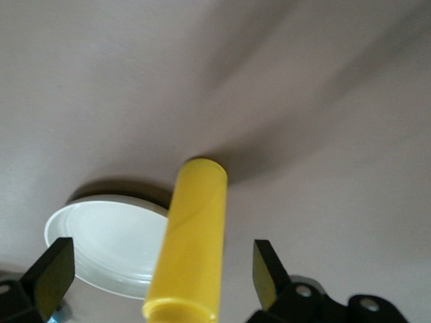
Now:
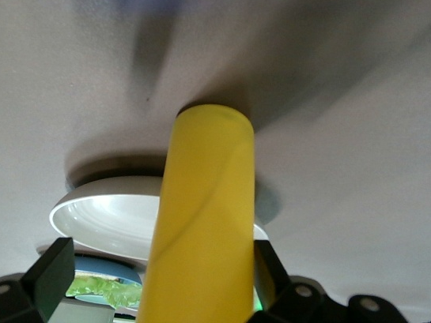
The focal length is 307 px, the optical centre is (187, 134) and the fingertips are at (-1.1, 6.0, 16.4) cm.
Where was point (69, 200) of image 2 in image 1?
[75, 203]
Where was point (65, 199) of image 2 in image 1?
[71, 203]
